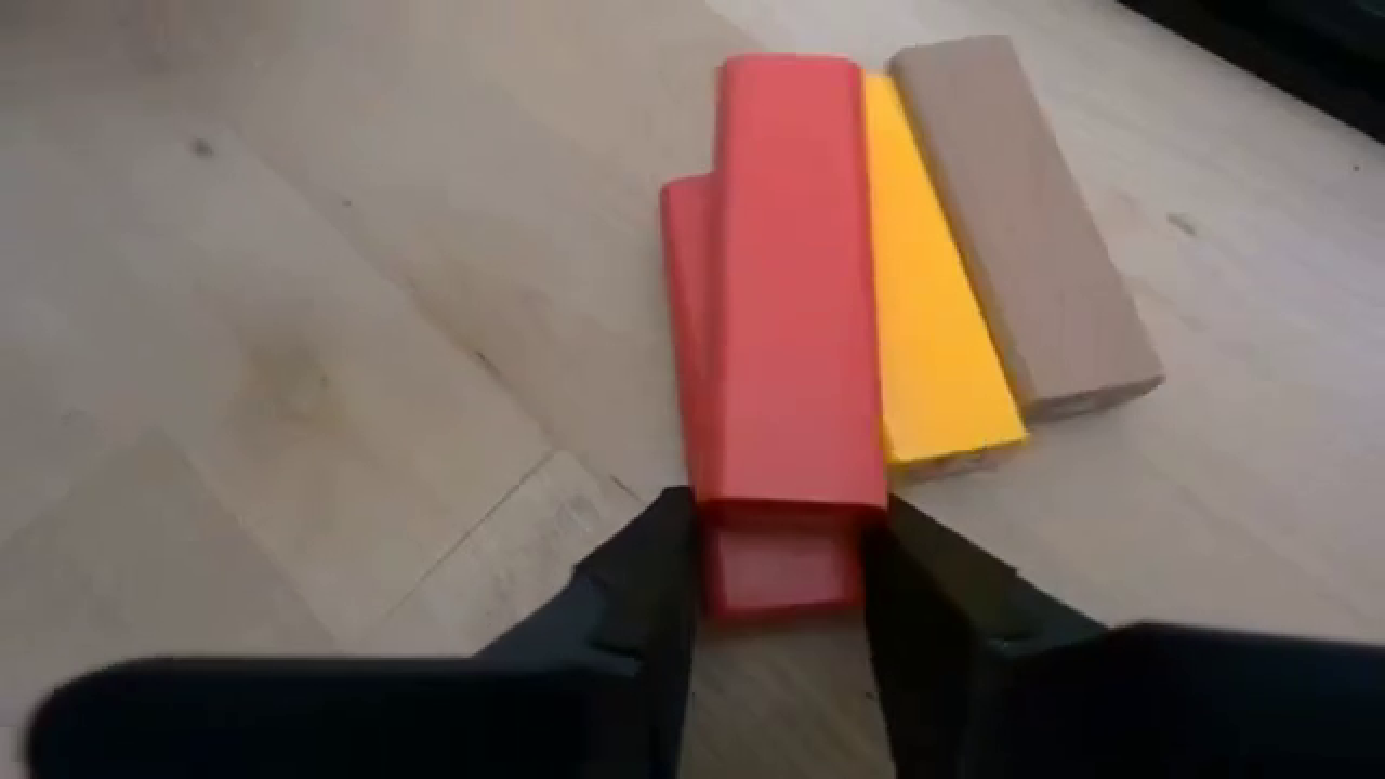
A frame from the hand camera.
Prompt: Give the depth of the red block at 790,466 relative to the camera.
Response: 9.1 cm

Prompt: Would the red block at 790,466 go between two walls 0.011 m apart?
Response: no

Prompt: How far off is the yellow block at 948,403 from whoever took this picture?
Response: 10.9 cm

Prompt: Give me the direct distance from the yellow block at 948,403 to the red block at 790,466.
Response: 3.4 cm

